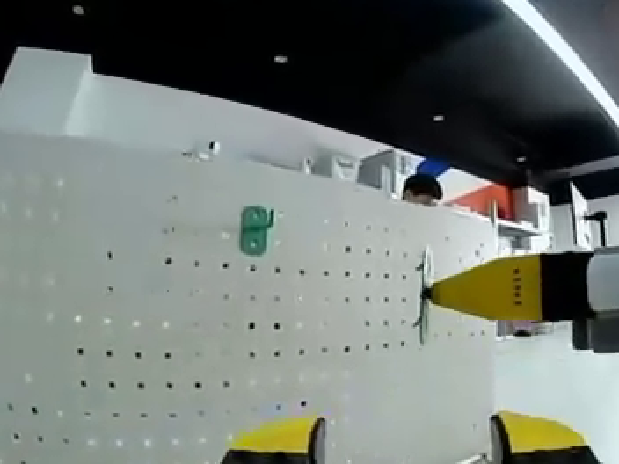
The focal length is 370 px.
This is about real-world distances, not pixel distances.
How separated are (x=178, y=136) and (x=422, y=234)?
2.669m

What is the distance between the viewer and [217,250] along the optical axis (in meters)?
0.316

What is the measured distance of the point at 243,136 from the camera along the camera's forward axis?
9.702 ft

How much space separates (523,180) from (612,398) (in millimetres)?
4603

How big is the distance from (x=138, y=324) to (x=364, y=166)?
3.030 m

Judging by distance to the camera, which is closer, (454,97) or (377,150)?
(454,97)

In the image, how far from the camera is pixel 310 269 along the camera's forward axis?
0.357 m

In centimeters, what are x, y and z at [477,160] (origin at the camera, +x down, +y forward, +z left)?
(-89.6, 416.8, -201.9)

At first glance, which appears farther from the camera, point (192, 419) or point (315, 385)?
point (315, 385)

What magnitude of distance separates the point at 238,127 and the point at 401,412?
2.854 m

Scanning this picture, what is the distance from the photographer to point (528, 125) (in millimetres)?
3401

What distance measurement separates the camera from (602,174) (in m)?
4.150

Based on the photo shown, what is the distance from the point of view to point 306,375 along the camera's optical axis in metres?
0.339

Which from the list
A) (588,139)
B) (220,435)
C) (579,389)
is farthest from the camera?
(588,139)

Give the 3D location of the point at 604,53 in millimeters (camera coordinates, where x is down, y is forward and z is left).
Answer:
(-1554, 2091, -2302)

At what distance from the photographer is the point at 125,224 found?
0.280m

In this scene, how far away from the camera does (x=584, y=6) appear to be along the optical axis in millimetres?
1714

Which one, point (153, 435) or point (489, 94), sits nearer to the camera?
point (153, 435)

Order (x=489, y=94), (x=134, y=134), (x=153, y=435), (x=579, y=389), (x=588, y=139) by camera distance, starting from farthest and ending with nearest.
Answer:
(x=588, y=139) > (x=489, y=94) > (x=134, y=134) > (x=579, y=389) > (x=153, y=435)

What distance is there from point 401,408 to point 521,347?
54.43 inches

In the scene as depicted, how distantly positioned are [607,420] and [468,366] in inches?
14.00

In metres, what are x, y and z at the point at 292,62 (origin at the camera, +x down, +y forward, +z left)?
(-1.314, 2.716, 0.188)

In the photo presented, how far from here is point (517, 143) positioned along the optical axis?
3.791 m
